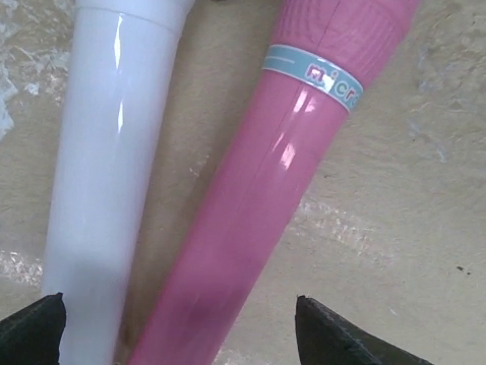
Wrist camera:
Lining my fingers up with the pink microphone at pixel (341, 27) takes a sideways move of 5.2cm to the right.
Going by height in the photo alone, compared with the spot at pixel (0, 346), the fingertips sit higher.
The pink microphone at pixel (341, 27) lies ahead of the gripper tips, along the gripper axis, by 6.0cm.
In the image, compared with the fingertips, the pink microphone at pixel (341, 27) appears higher.
